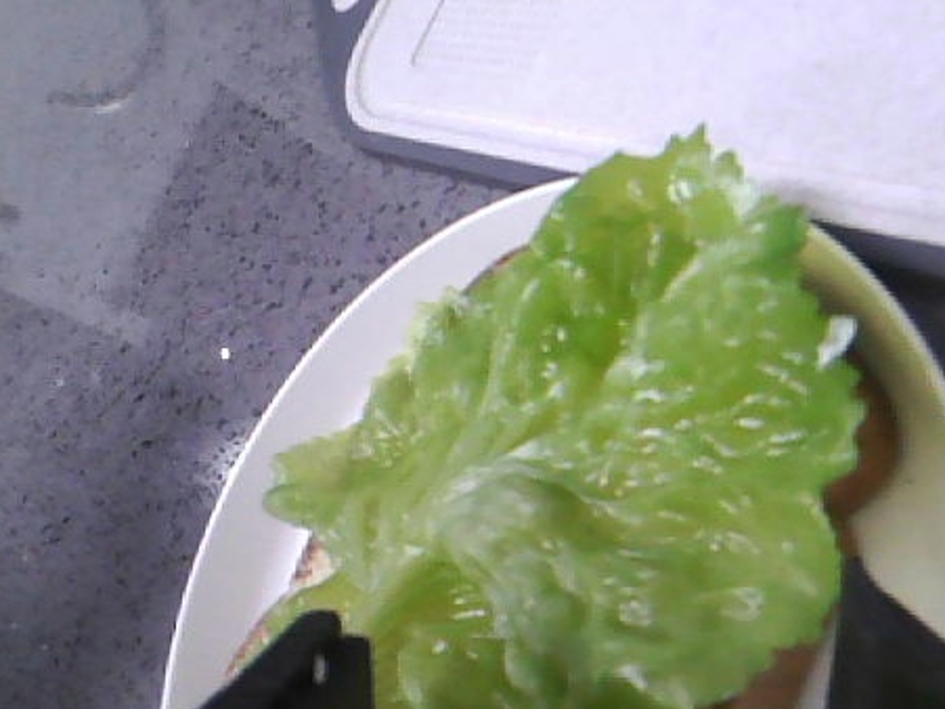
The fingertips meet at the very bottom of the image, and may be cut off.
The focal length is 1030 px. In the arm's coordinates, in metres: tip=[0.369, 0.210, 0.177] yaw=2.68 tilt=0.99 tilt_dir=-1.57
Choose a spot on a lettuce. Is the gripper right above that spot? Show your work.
Lettuce: pixel (568, 519)
Going straight down, the gripper lands at: (674, 701)
Offset right in the picture: about -0.017 m
Offset up in the picture: about 0.028 m
Picture right, in the arm's axes = (cos(yaw), sin(yaw)) = (cos(2.68), sin(2.68)) = (-0.895, 0.445)
Picture up, in the arm's axes = (-sin(yaw), cos(yaw)) = (-0.445, -0.895)
Move = offset right * picture right + offset up * picture up = -0.017 * (-0.895, 0.445) + 0.028 * (-0.445, -0.895) = (0.003, -0.033) m
Target = tip + move = (0.369, 0.210) + (0.003, -0.033) = (0.372, 0.177) m
Distance to move = sqrt(0.003^2 + (-0.033)^2) = 0.033 m
Lined up (within 0.02 m)? 0.033 >= 0.02, so no
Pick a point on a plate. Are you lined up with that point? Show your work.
Plate: pixel (927, 529)
Going straight down, the gripper lands at: (674, 701)
Offset right in the picture: about 0.023 m
Offset up in the picture: about 0.027 m
Picture right, in the arm's axes = (cos(yaw), sin(yaw)) = (cos(2.68), sin(2.68)) = (-0.895, 0.445)
Picture up, in the arm's axes = (-sin(yaw), cos(yaw)) = (-0.445, -0.895)
Move = offset right * picture right + offset up * picture up = 0.023 * (-0.895, 0.445) + 0.027 * (-0.445, -0.895) = (-0.033, -0.014) m
Target = tip + move = (0.369, 0.210) + (-0.033, -0.014) = (0.336, 0.196) m
Distance to move = sqrt((-0.033)^2 + (-0.014)^2) = 0.036 m
Lined up (within 0.02 m)? 0.036 >= 0.02, so no
